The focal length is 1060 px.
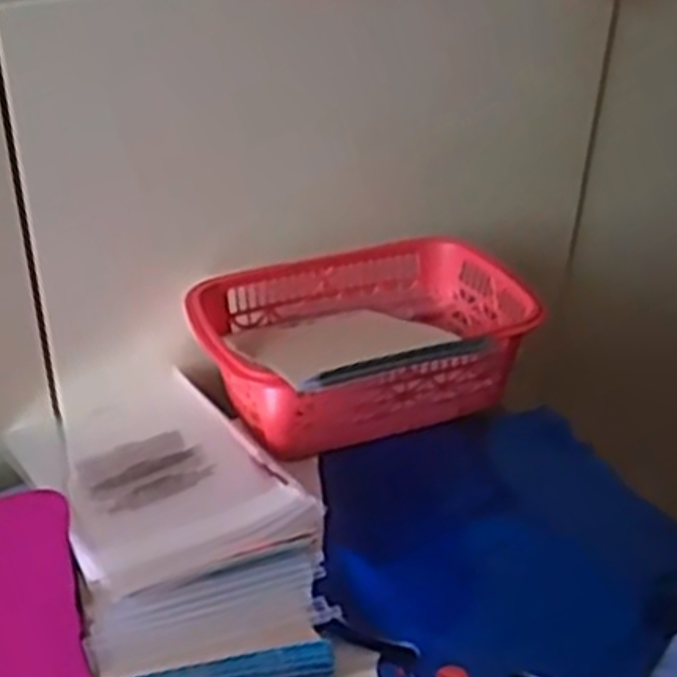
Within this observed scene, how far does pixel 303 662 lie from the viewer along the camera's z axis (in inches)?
19.69

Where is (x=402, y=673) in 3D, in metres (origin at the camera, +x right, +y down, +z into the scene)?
(0.033, 0.171, 0.529)

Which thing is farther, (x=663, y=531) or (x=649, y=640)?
(x=663, y=531)

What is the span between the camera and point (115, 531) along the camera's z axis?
58.7 centimetres

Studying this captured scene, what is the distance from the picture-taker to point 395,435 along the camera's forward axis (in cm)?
69.7

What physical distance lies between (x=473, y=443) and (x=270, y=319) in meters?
0.169

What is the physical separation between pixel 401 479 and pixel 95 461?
19.3 cm

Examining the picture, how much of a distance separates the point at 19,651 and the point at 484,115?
0.559 metres

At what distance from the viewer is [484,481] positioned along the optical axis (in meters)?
0.683

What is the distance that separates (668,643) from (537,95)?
46.3cm

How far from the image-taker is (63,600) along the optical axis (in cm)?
54.7

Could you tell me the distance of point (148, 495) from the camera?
2.035 feet

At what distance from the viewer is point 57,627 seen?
533 mm

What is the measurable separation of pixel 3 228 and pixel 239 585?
310 mm

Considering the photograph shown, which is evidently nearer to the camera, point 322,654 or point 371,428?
point 322,654

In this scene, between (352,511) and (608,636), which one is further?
(352,511)

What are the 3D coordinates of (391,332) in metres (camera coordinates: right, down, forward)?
(0.035, -0.004, 0.704)

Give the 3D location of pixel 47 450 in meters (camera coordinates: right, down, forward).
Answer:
(-0.197, 0.076, 0.709)

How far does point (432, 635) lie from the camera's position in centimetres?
53.3

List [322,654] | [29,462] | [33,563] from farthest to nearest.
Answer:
[29,462], [33,563], [322,654]

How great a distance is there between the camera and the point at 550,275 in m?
0.937

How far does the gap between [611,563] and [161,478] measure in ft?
0.883

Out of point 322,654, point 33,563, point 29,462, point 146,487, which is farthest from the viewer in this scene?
point 29,462
